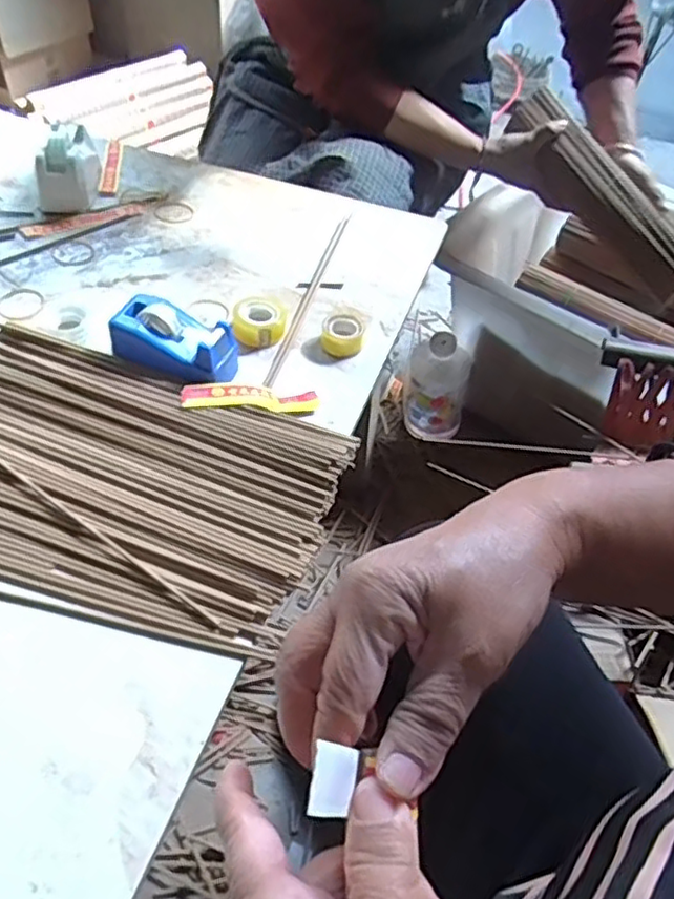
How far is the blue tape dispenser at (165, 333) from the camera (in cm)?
58.4
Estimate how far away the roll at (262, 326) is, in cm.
64.5
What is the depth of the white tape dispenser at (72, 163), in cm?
78.2
